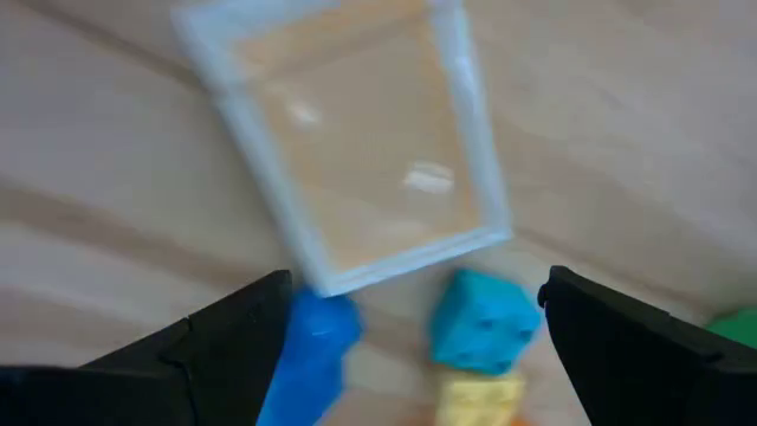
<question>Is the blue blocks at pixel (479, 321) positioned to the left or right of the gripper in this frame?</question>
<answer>right</answer>
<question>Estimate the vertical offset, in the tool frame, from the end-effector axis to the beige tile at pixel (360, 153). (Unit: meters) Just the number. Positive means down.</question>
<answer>-0.035</answer>
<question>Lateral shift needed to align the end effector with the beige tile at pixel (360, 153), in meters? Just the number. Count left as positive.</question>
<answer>0.016</answer>
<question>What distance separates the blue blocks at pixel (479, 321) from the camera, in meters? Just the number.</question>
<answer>0.136</answer>
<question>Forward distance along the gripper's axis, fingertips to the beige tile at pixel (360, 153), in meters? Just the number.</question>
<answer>0.013</answer>
